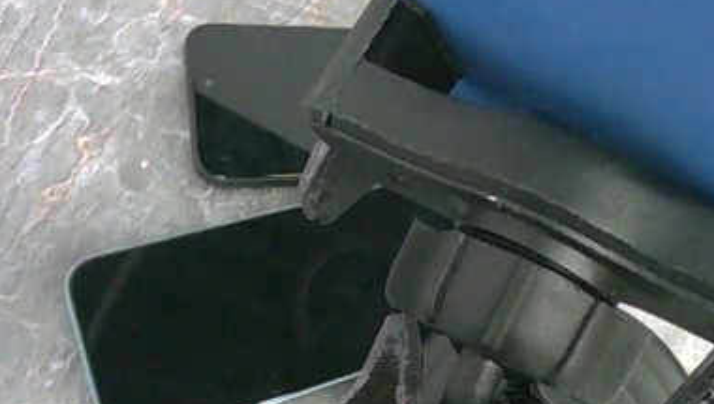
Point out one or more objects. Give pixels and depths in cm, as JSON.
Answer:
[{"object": "cradle", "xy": [570, 218], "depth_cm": 9.9}]

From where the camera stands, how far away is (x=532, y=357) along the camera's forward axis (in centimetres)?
10.3

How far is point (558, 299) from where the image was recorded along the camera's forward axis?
4.09 inches

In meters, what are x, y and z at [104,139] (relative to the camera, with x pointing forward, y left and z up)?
(0.327, 0.094, 0.023)

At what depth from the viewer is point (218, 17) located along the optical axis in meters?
0.360

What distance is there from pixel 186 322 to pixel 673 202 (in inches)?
9.03

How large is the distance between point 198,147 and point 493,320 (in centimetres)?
23.7

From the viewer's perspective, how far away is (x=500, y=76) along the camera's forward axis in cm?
10.7

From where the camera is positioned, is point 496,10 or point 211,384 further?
point 211,384

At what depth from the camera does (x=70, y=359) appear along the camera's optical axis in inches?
11.47

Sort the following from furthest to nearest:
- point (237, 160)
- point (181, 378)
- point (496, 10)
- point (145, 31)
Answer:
point (145, 31), point (237, 160), point (181, 378), point (496, 10)

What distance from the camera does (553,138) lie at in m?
0.102

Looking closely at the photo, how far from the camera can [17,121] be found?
1.066 feet

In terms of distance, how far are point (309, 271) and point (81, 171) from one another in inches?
3.60

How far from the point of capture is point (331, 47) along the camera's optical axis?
356 millimetres

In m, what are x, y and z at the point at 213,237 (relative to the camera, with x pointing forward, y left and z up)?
(0.313, 0.052, -0.014)

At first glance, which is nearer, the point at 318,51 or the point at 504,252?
the point at 504,252

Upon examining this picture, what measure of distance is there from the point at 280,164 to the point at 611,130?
0.790 ft
